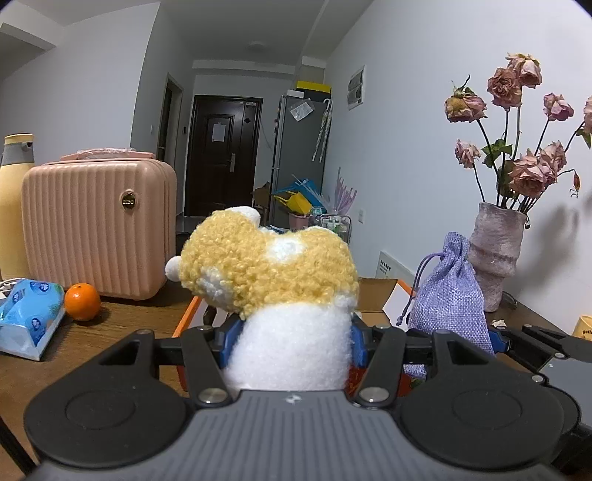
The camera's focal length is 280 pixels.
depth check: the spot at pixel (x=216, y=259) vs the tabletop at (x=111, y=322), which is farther the tabletop at (x=111, y=322)
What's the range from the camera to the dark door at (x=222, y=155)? 440 centimeters
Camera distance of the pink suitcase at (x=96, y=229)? 36 centimeters
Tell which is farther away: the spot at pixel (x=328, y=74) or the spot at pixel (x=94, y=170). the spot at pixel (x=328, y=74)
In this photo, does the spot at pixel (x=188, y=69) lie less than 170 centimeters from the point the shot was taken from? no
